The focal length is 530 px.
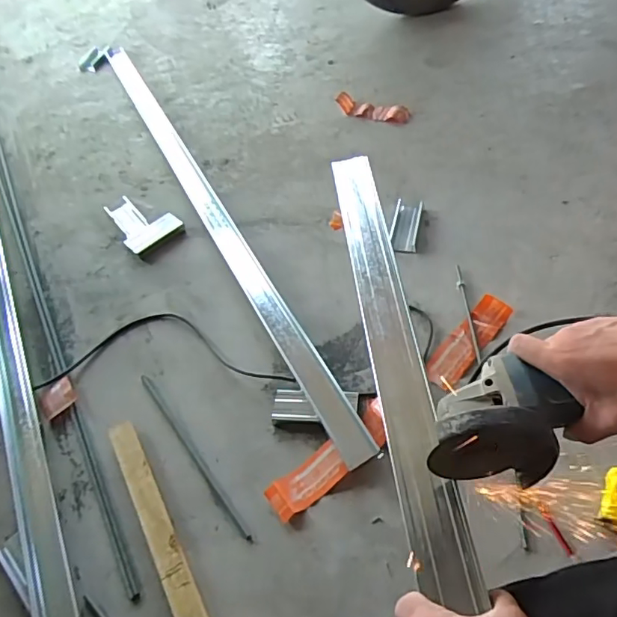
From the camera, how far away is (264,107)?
1.257 m

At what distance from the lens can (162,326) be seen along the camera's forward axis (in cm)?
89.4

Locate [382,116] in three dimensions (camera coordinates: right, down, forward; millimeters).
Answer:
(169, -437, 1185)

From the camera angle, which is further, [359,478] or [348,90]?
[348,90]

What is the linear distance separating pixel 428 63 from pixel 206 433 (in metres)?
1.083

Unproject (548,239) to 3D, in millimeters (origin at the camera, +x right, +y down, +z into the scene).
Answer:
(426, -122, 915)

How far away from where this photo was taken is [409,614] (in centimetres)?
40.0

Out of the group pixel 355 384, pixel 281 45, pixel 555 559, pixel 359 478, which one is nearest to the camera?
pixel 555 559

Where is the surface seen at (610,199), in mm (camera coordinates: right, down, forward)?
(555, -201, 941)

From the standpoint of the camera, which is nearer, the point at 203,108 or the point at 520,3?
the point at 203,108

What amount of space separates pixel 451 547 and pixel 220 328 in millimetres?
557

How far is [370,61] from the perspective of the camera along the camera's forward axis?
4.397 ft

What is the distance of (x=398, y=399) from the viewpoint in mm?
523

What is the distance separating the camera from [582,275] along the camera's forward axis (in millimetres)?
852

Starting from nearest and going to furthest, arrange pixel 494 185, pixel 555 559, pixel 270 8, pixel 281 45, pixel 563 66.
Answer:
1. pixel 555 559
2. pixel 494 185
3. pixel 563 66
4. pixel 281 45
5. pixel 270 8

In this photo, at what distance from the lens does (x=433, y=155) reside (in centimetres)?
108.2

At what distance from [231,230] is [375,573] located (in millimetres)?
639

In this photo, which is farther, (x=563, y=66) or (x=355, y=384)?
(x=563, y=66)

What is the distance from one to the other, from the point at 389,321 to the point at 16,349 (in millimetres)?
656

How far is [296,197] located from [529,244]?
448 mm

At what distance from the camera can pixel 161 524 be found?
68.8 cm

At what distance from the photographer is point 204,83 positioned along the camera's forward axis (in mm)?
1351

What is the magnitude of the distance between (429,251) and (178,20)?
1124 mm
